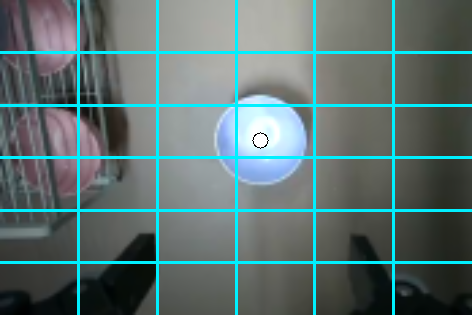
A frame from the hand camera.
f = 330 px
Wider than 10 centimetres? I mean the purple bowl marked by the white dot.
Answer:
Yes.
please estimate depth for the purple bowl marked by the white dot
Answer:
53.0 centimetres.
